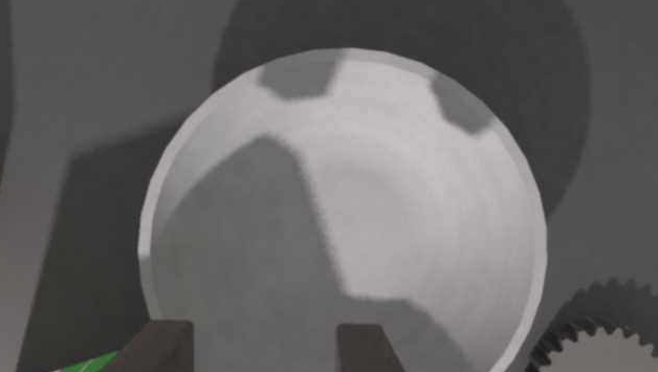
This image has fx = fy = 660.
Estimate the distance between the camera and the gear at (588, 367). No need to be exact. 0.20 meters.
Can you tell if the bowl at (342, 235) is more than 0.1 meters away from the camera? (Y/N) Y.
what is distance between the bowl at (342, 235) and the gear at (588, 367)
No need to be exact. 0.08 meters.
